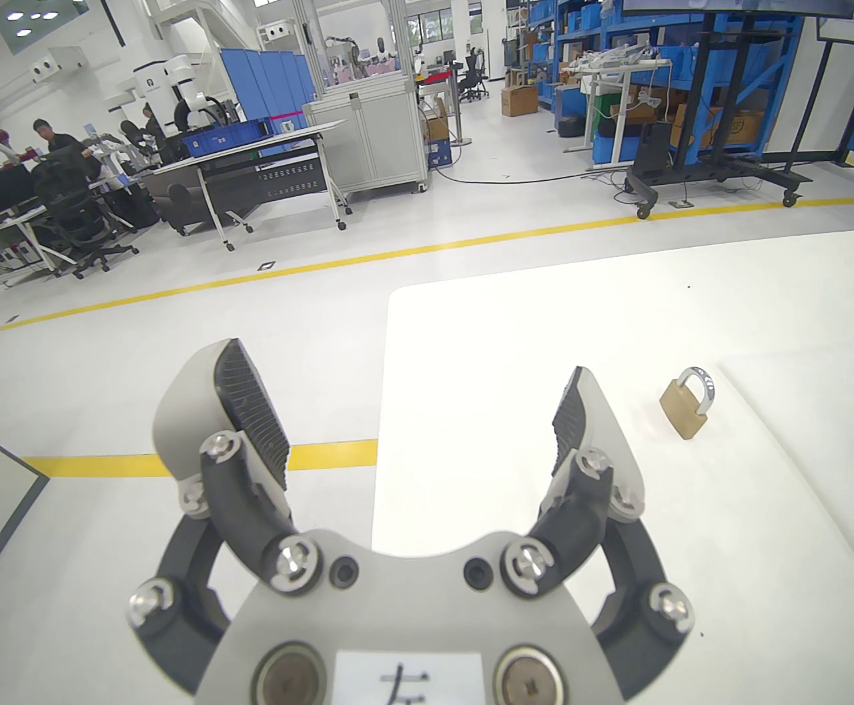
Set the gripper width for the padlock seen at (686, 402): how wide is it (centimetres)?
5.1
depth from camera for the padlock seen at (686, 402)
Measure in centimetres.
26.7
